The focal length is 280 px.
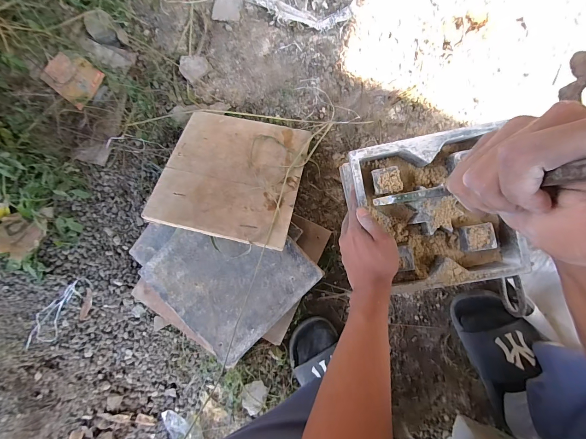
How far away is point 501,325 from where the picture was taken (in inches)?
19.06

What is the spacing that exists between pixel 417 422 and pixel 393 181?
0.477m

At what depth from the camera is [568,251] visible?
152mm

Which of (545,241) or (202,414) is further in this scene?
(202,414)

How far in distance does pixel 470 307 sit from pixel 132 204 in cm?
69.9

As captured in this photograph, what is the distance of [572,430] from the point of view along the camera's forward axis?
0.393m

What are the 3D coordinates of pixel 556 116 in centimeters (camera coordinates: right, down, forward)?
(13.9, -5.5, 14.7)

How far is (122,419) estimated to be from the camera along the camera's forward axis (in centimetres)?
59.7

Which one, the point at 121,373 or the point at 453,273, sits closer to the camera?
the point at 453,273

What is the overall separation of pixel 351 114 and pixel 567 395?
1.833ft

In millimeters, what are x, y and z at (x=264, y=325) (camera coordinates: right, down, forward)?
(-52, 191, 501)

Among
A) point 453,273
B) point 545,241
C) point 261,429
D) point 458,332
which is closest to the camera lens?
point 545,241

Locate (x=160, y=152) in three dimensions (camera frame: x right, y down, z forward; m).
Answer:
(-0.281, -0.142, 0.590)

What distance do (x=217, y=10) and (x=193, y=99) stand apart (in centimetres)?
18.5

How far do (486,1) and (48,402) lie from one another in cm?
118.3

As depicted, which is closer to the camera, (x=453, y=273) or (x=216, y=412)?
(x=453, y=273)

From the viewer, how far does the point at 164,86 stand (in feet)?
1.902

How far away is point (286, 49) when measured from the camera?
0.570 metres

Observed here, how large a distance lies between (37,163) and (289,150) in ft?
1.665

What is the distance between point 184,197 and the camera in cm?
47.8

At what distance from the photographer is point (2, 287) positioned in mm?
578

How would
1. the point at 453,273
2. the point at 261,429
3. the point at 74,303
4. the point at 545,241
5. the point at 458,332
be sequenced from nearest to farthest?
1. the point at 545,241
2. the point at 261,429
3. the point at 453,273
4. the point at 458,332
5. the point at 74,303

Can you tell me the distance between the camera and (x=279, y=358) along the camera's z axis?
55.3cm
